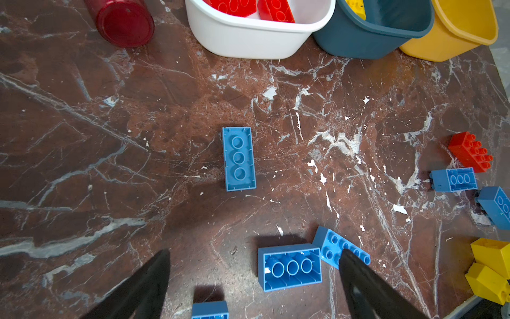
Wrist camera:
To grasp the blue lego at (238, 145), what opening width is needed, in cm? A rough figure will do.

3 cm wide.

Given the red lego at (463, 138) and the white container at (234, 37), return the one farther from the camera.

It would be the red lego.

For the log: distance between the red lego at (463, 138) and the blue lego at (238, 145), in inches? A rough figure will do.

About 15 in, straight-line.

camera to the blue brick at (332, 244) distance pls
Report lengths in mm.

About 198 mm.

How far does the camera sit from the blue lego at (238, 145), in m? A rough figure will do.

0.20 m or so.

